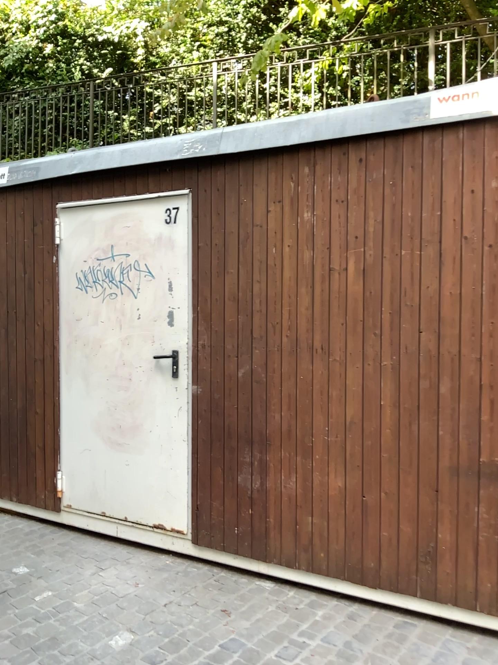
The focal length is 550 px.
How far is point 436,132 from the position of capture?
2.52 metres

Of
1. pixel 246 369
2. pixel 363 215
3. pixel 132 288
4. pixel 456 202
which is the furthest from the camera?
pixel 132 288

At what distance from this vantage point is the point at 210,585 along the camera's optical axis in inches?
116

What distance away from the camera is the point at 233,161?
3.03 m

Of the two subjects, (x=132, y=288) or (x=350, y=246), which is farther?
(x=132, y=288)

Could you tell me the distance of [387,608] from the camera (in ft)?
8.95

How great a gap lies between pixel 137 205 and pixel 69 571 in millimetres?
2143

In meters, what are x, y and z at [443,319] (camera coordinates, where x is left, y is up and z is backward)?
(-0.89, 0.06, -2.52)

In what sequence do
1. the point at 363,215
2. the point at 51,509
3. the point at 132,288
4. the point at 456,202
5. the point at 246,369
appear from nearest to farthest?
the point at 456,202
the point at 363,215
the point at 246,369
the point at 132,288
the point at 51,509

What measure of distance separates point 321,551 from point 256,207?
182 cm

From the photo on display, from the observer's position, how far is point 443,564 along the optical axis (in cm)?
256

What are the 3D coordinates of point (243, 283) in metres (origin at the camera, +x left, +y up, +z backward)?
(0.03, 0.27, -3.00)

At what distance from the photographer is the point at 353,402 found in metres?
2.74

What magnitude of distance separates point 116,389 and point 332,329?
4.79 feet

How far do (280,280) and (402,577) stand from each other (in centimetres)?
157

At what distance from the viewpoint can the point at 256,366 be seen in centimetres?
298

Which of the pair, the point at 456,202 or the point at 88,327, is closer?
the point at 456,202

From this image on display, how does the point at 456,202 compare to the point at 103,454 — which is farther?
the point at 103,454

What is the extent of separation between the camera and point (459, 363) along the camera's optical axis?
8.18ft

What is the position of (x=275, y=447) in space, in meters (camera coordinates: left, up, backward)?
(-0.14, -0.61, -2.95)

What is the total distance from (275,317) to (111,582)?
5.50ft

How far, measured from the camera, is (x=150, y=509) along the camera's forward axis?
337 cm

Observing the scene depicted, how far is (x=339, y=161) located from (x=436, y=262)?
698mm
